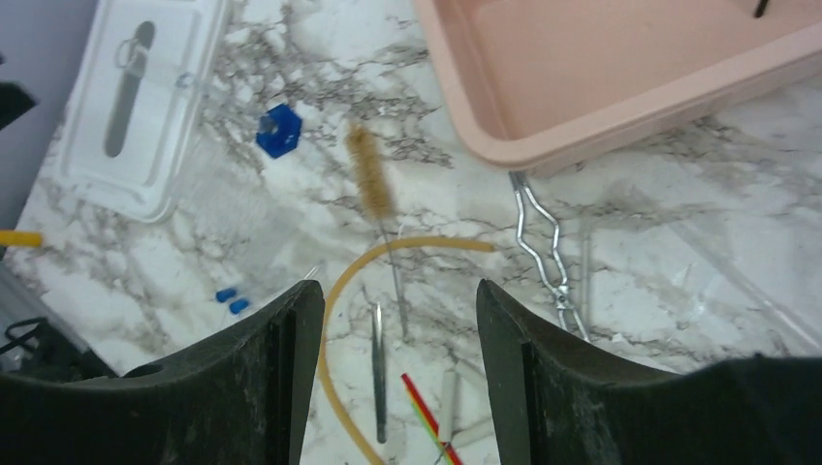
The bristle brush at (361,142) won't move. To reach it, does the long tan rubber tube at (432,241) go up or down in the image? up
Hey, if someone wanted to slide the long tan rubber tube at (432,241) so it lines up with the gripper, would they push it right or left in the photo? left
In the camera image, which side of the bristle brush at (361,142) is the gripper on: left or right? right
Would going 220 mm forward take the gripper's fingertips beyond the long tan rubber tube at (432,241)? yep
